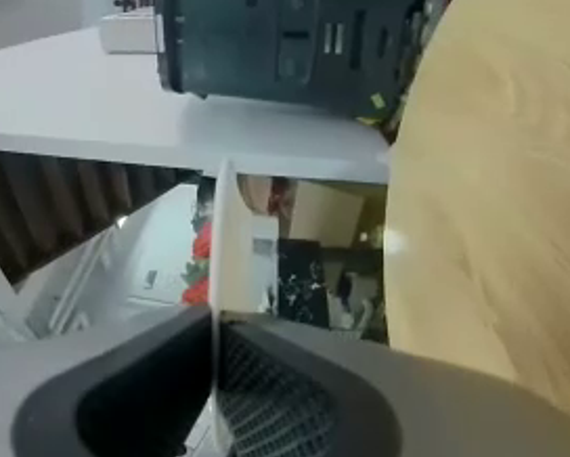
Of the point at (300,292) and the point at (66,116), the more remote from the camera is the point at (66,116).
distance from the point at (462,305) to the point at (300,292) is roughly 61.6 centimeters
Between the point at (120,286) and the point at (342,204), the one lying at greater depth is the point at (120,286).
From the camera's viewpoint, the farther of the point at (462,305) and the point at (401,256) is the point at (401,256).
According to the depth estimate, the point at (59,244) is 222.8 centimeters from the camera.
